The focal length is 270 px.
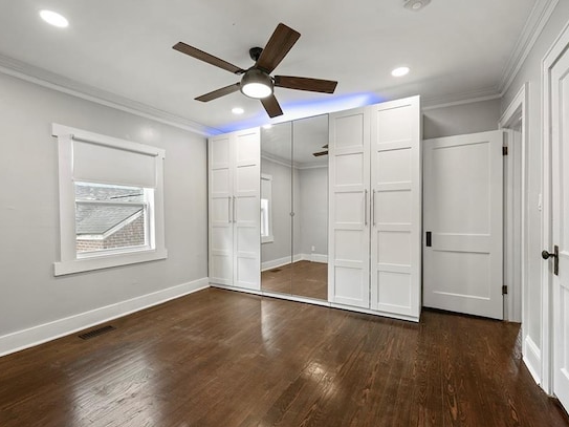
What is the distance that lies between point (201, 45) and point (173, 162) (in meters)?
2.15

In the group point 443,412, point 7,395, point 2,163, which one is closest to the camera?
point 443,412

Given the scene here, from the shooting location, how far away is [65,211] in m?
3.00

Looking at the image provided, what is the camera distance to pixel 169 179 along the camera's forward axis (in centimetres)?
414

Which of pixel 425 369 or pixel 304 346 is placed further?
pixel 304 346

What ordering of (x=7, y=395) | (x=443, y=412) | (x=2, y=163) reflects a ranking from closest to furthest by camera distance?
(x=443, y=412) < (x=7, y=395) < (x=2, y=163)

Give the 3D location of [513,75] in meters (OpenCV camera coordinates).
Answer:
(2.32, -1.39, 2.63)

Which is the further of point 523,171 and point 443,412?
point 523,171

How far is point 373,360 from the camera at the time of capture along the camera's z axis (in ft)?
7.55

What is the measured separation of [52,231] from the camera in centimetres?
292

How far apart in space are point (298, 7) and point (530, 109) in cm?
208

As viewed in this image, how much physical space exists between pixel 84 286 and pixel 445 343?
13.0ft

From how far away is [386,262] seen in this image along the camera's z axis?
10.5ft

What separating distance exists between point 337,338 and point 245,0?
3016 mm

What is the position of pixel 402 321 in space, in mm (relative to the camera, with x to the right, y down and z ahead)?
(1403, 1276, 3100)

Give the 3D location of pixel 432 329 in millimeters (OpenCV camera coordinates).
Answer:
(1621, 1274, 2862)

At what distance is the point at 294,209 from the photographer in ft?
12.9

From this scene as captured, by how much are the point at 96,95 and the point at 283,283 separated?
344cm

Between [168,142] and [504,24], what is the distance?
13.4ft

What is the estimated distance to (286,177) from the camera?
13.2 ft

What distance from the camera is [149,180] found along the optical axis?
3.85m

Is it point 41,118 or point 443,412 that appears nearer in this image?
point 443,412

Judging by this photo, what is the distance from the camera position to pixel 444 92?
3282mm
